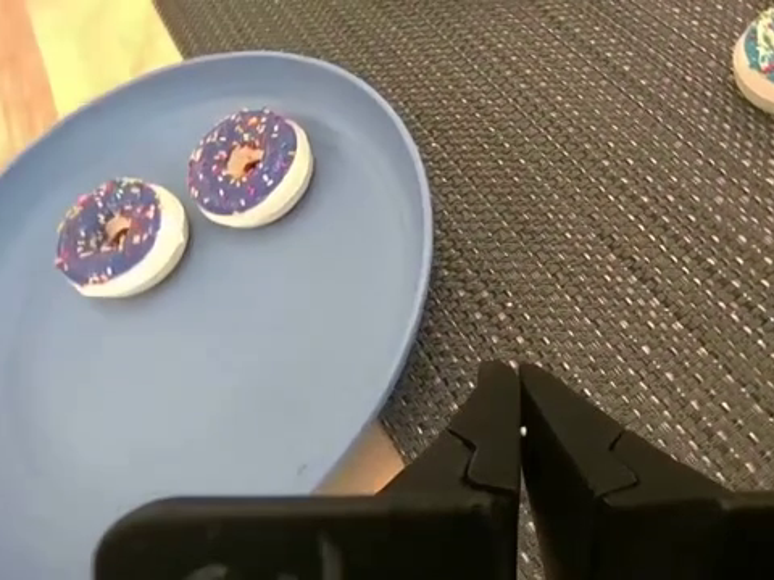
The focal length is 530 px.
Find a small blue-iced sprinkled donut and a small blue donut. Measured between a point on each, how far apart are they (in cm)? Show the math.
Small blue-iced sprinkled donut: pixel (250, 161), depth: about 19.7 cm
Small blue donut: pixel (94, 260), depth: about 19.1 cm
Difference across the image: about 6.7 cm
Depth difference = 19.7 - 19.1 = 0.6 cm
Distance = sqrt(difference across the image^2 + depth difference^2) = sqrt(6.7^2 + 0.6^2) = 6.7 cm
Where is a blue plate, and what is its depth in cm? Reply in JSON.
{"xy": [194, 389], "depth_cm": 17.5}
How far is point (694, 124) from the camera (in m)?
0.19
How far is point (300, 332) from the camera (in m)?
0.18
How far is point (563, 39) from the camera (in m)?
0.22
